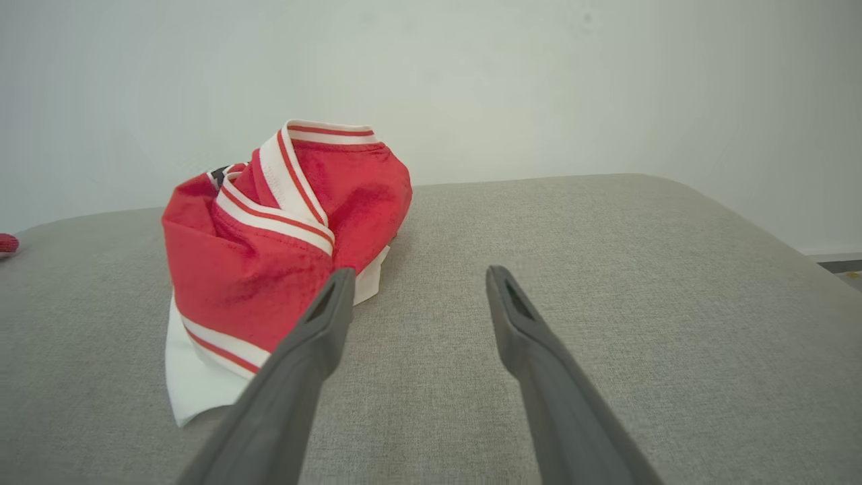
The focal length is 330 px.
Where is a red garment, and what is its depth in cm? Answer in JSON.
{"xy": [288, 216], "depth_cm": 19.7}
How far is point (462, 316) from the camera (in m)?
0.235
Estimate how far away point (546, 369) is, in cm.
7.4
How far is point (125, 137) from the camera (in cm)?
59.5
